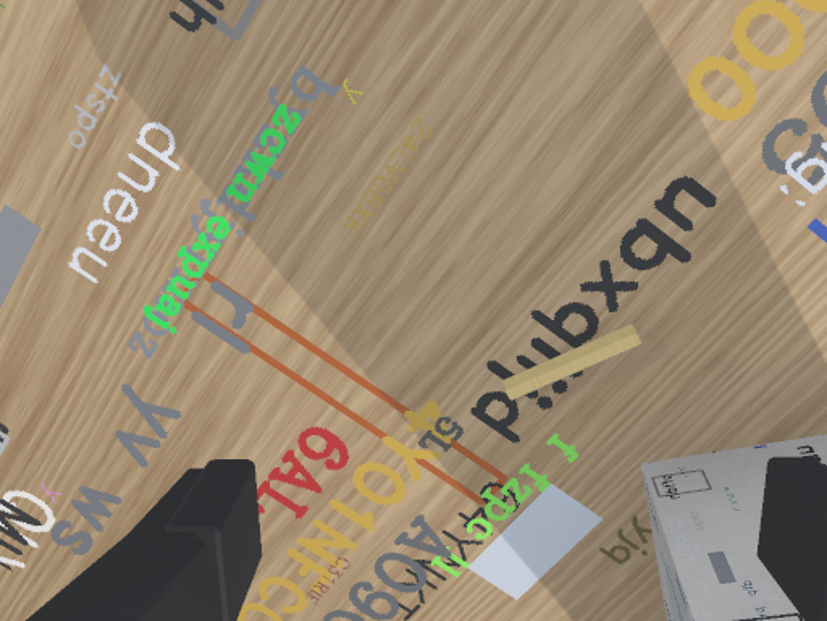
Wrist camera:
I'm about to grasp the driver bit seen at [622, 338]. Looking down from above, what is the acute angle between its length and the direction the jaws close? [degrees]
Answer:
About 28°
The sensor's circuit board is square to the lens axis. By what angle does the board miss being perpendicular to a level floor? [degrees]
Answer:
About 68°
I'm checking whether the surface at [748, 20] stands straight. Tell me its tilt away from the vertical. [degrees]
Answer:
About 90°
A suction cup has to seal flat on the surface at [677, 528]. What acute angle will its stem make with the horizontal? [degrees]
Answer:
About 0°
